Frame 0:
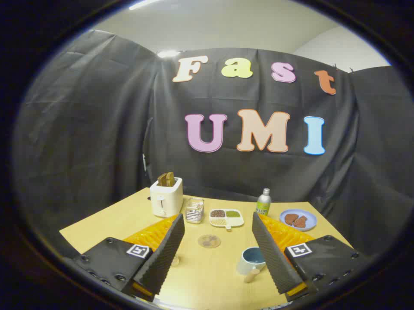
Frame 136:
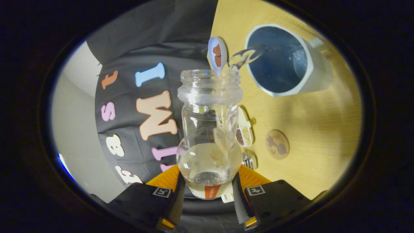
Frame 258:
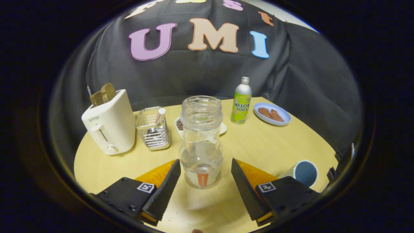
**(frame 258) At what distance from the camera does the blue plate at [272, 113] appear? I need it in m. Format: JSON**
{"estimate_m": 0.428}

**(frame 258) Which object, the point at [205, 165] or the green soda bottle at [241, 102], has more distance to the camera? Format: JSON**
{"estimate": "green soda bottle at [241, 102]"}

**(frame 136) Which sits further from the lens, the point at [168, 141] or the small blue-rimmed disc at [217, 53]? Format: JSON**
{"estimate": "point at [168, 141]"}

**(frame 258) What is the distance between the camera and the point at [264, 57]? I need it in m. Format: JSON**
{"estimate_m": 0.585}

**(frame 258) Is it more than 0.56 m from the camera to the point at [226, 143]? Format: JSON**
{"estimate": false}

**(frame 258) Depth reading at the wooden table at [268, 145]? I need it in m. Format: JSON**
{"estimate_m": 0.278}

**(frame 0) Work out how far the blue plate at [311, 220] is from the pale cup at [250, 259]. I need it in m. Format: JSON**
{"estimate_m": 0.399}

